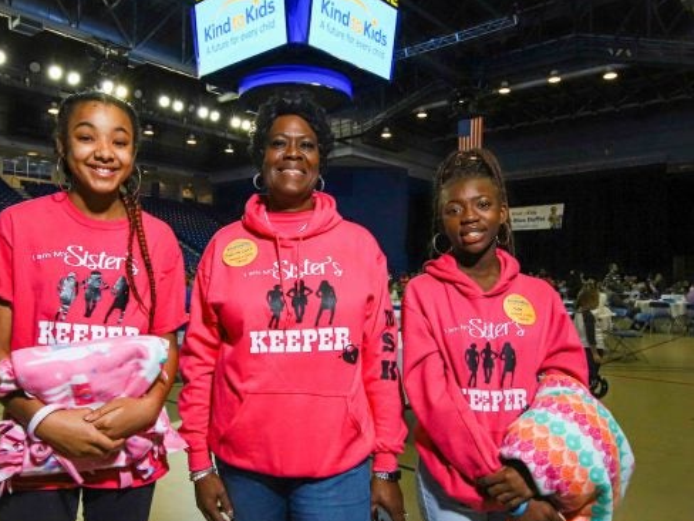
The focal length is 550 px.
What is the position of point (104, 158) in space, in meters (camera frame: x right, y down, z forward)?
(-0.58, -0.24, 1.27)

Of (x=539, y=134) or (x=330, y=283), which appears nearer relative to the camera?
(x=330, y=283)

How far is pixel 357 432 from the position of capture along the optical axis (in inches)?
51.4

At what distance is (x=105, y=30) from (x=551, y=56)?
10.6m

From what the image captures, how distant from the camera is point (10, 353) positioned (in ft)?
3.77

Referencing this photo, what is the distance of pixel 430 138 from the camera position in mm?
22423

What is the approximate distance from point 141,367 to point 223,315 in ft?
0.85

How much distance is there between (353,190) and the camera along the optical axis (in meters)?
21.5

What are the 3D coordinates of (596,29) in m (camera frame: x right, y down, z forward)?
(6.67, -6.23, 15.31)

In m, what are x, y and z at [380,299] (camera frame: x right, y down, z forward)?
(0.08, 0.10, 1.44)

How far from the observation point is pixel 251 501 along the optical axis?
1.27 m

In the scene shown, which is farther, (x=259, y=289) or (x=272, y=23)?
(x=272, y=23)

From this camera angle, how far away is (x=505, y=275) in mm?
1547

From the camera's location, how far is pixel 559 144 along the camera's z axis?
823 inches

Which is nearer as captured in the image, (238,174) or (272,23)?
(272,23)

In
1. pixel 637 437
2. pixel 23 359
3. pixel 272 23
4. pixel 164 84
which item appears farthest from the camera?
pixel 164 84

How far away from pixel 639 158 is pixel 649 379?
14912 millimetres

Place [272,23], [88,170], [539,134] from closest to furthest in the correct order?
1. [88,170]
2. [272,23]
3. [539,134]

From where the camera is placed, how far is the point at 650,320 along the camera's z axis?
36.1 ft

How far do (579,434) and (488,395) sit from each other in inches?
9.0

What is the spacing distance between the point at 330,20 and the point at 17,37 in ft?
36.9

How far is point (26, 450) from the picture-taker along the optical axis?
1.09 meters

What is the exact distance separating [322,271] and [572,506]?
77 centimetres
